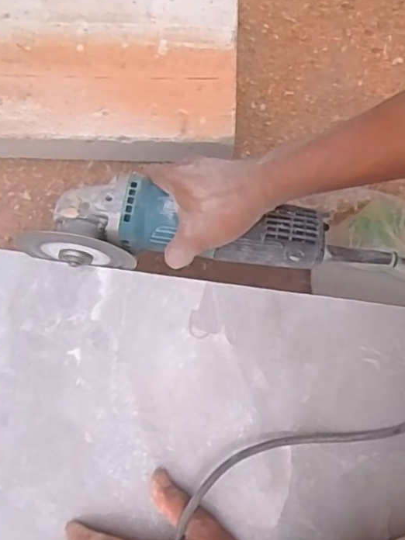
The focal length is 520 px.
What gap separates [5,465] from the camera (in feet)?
1.571

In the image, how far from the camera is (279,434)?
0.477 metres

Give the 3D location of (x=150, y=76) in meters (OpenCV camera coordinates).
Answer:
(-0.057, -0.215, 0.555)

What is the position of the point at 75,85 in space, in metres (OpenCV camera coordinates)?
(-0.138, -0.202, 0.551)

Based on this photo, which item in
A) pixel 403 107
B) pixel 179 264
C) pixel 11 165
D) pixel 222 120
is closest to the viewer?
pixel 403 107

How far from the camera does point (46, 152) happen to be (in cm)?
59.6

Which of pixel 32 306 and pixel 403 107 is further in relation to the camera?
pixel 32 306

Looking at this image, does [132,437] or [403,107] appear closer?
[403,107]

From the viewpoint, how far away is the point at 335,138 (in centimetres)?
38.6

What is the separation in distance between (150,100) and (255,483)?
1.270ft

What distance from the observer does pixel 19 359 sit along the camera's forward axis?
1.597 feet

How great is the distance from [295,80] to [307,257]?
0.291 metres

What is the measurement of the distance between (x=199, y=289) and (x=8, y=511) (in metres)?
0.243

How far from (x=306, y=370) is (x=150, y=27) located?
1.320 ft

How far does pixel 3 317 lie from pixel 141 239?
149 millimetres

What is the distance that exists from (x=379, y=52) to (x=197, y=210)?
0.398 meters

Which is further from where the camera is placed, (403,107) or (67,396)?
(67,396)

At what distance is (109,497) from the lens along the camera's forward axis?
0.477m

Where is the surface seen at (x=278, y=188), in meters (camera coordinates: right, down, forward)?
(0.059, -0.064, 0.397)

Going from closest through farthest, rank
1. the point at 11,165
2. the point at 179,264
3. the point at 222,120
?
the point at 179,264, the point at 222,120, the point at 11,165

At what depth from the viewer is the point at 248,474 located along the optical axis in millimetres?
474

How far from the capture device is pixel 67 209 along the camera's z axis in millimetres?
456

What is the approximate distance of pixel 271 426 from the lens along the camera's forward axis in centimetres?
47.9
